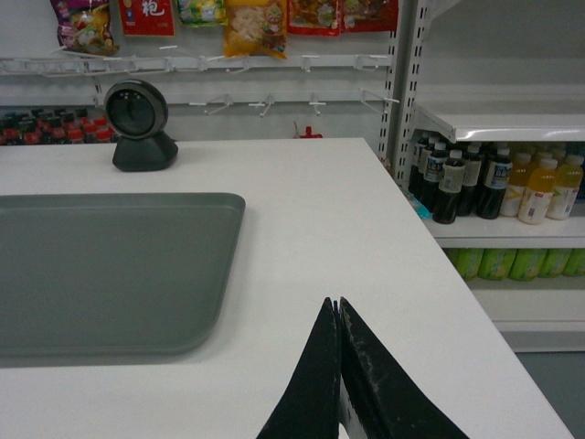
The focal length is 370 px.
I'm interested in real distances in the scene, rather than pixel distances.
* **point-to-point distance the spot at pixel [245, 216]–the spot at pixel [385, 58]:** 86cm
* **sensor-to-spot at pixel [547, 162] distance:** 99cm
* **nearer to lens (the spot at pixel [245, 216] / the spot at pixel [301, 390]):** the spot at pixel [301, 390]
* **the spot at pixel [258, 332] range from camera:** 29cm
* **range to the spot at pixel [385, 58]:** 109cm
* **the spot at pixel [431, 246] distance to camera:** 40cm
